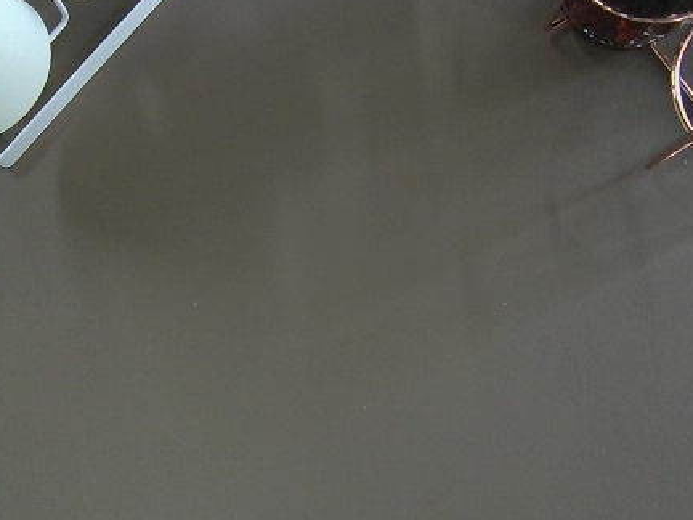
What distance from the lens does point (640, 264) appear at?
15.01 inches

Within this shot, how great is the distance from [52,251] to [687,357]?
32.6 cm

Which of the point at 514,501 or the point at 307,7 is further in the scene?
the point at 307,7

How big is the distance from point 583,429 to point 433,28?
219 mm

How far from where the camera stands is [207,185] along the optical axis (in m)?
0.39

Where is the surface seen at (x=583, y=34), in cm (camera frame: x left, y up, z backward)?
(-12.3, 11.7, -38.7)

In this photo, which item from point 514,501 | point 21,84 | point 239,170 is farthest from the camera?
point 239,170

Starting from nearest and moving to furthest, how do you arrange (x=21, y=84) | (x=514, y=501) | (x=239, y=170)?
1. (x=21, y=84)
2. (x=514, y=501)
3. (x=239, y=170)

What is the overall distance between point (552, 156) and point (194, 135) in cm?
18.9

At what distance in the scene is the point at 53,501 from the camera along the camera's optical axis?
0.37 metres

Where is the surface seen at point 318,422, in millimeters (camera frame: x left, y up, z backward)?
(14, -80, -375)

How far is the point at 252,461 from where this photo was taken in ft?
1.22

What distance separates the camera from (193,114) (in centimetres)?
39.7

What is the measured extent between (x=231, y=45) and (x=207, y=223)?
10.0 centimetres

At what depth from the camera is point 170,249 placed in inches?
15.26

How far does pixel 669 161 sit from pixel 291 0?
21.7cm

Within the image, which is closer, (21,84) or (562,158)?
(21,84)

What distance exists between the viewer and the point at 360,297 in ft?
1.25

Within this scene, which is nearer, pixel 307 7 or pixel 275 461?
pixel 275 461

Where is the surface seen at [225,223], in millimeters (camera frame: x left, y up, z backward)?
(64, 19, -389)

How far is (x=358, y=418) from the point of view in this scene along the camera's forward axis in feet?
1.23

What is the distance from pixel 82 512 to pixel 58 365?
0.07 meters

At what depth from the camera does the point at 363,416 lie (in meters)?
0.38
